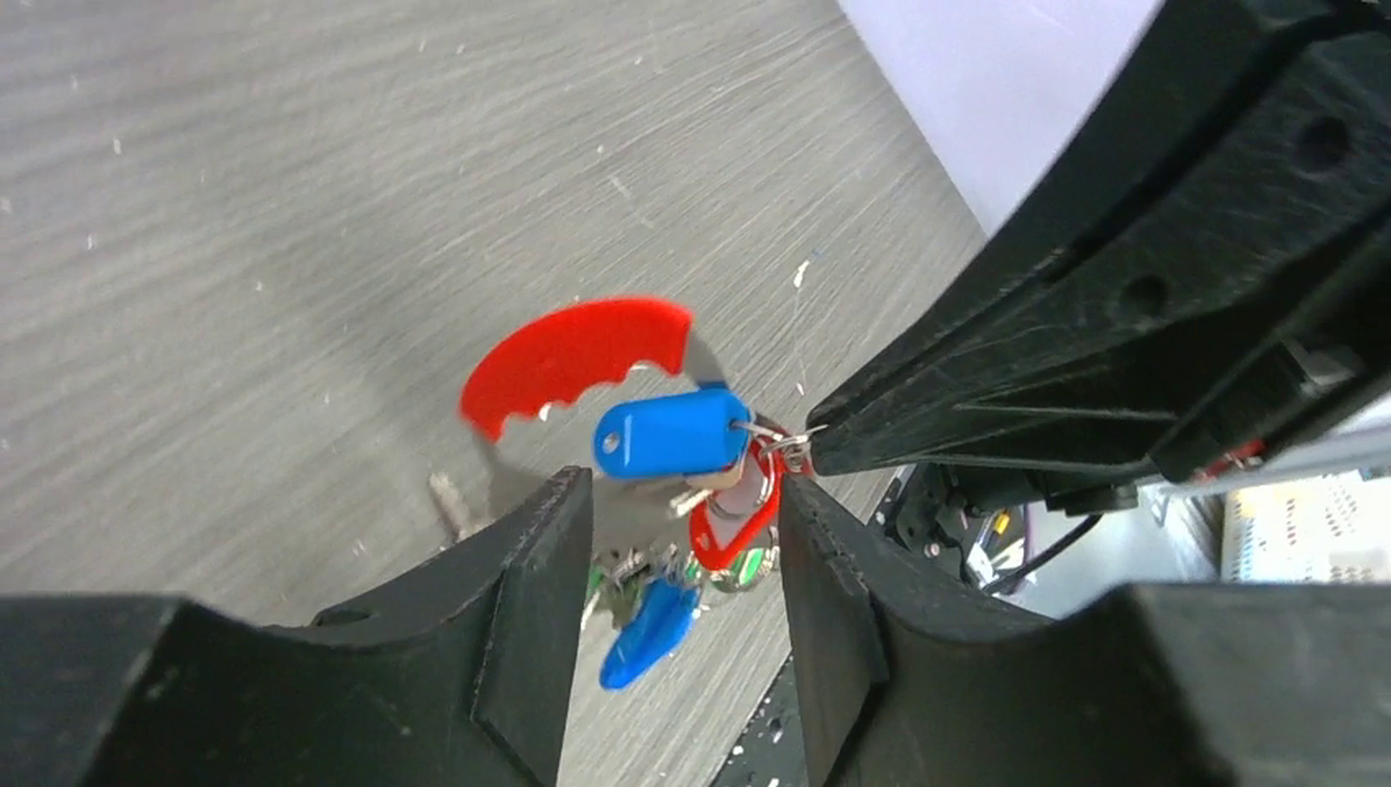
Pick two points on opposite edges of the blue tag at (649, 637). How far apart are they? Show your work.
Actual size ~ 1.6 cm
Opposite edges: (627, 624), (672, 651)
Apparent size = sqrt((672 - 627)**2 + (651 - 624)**2) = 52 px
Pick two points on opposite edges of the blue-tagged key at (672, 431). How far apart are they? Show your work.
Actual size ~ 2.1 cm
Opposite edges: (666, 397), (680, 474)
Apparent size = sqrt((680 - 666)**2 + (474 - 397)**2) = 78 px
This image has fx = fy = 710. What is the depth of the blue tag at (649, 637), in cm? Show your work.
Depth = focal length * actual size / apparent size = 710 * 1.6 / 52 = 21.8 cm
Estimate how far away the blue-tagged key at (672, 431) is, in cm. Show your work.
Depth = focal length * actual size / apparent size = 710 * 2.1 / 78 = 19.1 cm
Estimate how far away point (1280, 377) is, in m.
0.132
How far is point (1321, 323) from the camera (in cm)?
13.0
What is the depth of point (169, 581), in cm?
24.2
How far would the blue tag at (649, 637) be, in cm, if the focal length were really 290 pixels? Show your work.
Depth = focal length * actual size / apparent size = 290 * 1.6 / 52 = 8.9 cm
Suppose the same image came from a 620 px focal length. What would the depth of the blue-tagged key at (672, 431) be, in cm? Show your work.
Depth = focal length * actual size / apparent size = 620 * 2.1 / 78 = 16.7 cm
